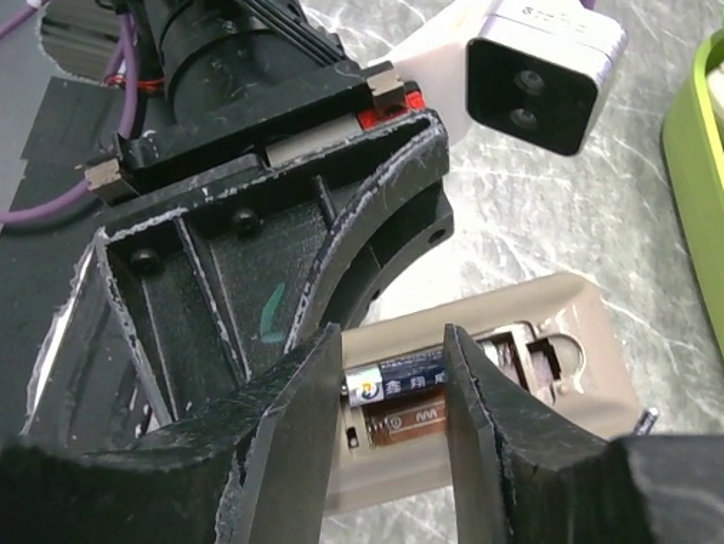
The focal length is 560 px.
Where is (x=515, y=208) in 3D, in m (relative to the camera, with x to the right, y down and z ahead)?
(0.122, -0.050, 0.437)

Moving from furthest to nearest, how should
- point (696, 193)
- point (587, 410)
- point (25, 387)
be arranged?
point (696, 193) → point (25, 387) → point (587, 410)

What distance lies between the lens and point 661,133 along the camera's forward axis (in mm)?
470

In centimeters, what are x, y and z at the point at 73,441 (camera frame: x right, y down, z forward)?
(-17.3, 10.2, 35.1)

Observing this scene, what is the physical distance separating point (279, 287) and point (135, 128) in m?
0.297

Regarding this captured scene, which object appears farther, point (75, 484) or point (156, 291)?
point (156, 291)

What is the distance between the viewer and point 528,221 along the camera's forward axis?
0.435 metres

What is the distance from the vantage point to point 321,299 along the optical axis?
15.3 cm

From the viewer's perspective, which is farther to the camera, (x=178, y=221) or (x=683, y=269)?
(x=683, y=269)

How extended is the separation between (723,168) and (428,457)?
0.354 m

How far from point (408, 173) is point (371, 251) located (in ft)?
0.107

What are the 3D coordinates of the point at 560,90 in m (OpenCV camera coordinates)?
(0.057, -0.052, 0.157)

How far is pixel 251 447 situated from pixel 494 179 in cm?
39.5

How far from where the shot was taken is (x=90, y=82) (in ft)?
1.363

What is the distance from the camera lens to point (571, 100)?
157 mm

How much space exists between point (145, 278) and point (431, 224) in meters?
0.088

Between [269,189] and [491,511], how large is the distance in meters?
0.110

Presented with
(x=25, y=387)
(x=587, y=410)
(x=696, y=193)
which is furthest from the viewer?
(x=696, y=193)

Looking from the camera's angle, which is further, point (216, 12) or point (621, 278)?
point (621, 278)

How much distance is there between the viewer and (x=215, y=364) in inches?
6.01

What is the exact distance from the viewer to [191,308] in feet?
0.515

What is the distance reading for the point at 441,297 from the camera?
40.9 centimetres

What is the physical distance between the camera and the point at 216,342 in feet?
0.503
